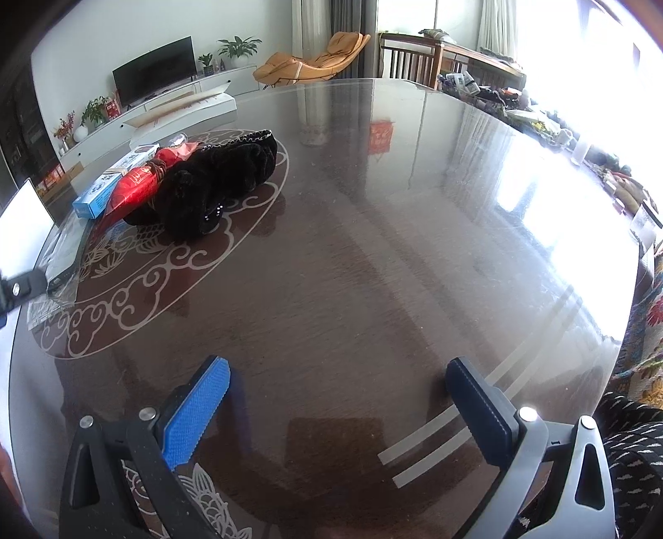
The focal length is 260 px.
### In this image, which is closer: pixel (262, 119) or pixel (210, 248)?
Pixel (210, 248).

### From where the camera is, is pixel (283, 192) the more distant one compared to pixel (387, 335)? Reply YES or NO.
YES.

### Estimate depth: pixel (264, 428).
9.5 cm.

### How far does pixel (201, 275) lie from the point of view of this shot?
14.8 cm.

